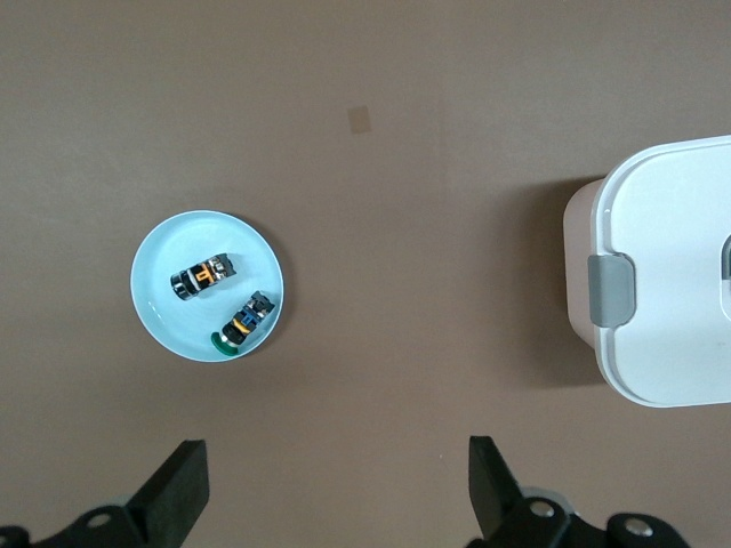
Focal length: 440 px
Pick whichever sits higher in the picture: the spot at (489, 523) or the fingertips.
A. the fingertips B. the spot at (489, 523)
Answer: A
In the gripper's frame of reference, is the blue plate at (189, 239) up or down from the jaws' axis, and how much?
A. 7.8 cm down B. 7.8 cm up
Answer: B
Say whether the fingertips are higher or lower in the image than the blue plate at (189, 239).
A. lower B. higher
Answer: A
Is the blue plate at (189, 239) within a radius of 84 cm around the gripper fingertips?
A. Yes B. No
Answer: A
